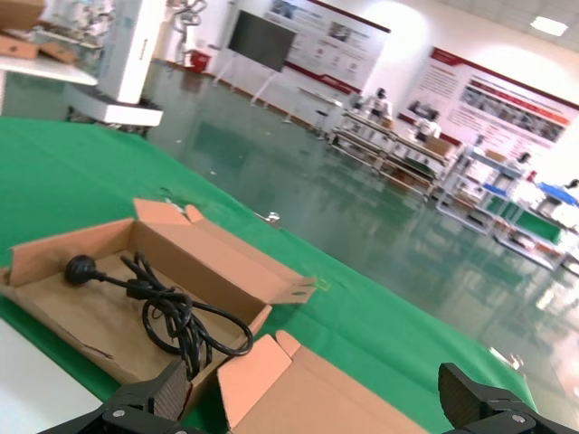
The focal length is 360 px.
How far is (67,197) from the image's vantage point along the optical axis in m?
0.58

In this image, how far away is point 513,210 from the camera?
5.78 metres

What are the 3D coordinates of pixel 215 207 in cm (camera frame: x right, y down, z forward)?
(-17.3, -2.7, 81.0)

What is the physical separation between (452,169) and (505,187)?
2.898 feet

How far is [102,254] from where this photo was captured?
485mm

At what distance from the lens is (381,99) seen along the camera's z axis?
647.2 cm

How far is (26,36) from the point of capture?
1.19 meters

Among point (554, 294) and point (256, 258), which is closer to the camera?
point (256, 258)

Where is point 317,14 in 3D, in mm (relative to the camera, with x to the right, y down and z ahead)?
(484, -3862, 6638)

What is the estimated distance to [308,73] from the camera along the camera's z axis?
6.85 m

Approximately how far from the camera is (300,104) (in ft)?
23.14

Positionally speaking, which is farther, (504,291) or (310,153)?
(310,153)

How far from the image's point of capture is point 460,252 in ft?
15.63

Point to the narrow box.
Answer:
[100,312]

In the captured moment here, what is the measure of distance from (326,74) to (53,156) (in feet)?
22.02

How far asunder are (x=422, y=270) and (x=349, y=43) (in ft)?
15.60

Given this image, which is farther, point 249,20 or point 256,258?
point 249,20

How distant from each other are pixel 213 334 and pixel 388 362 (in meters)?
0.29
